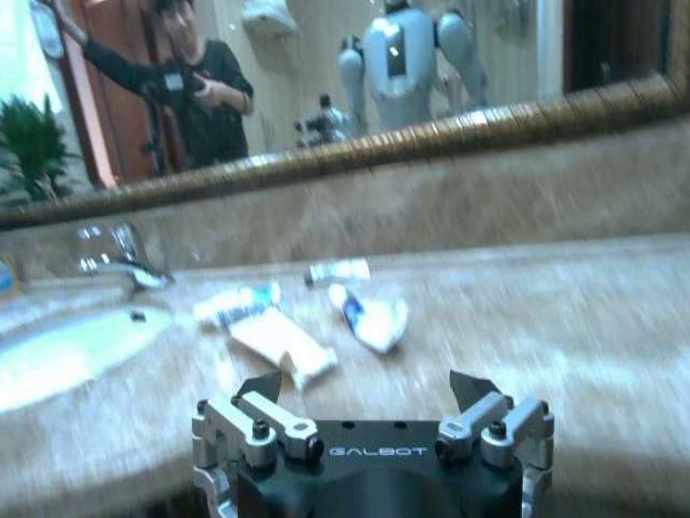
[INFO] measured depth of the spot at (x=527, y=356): 36 cm
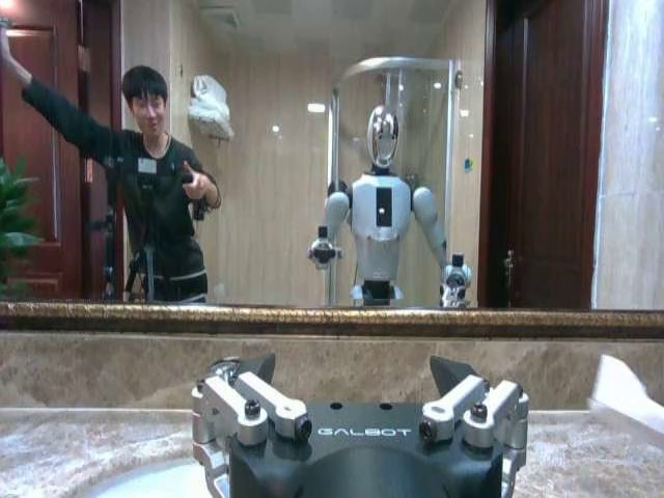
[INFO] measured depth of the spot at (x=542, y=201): 163 cm
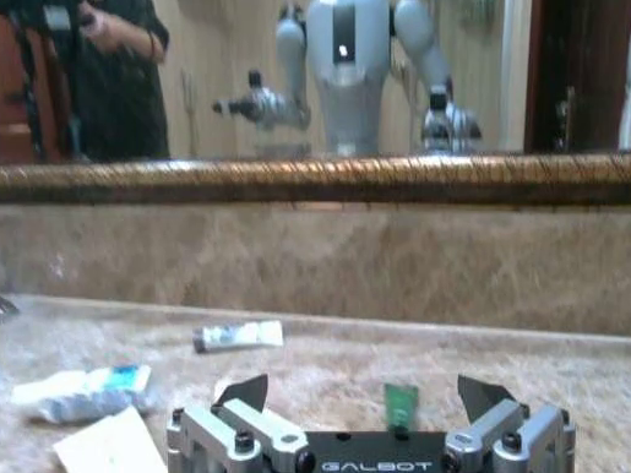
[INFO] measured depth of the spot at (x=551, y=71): 138 cm
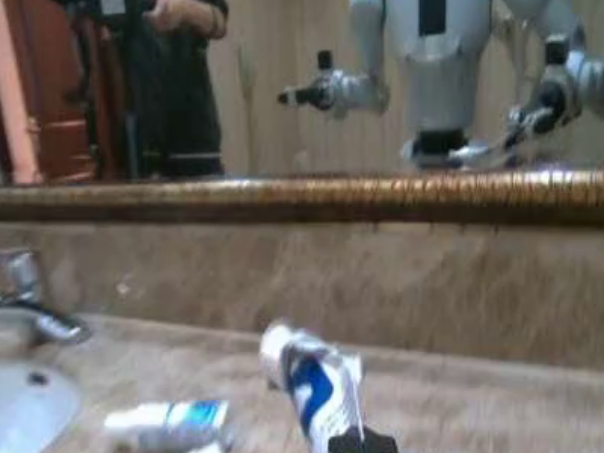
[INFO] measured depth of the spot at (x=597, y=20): 255 cm
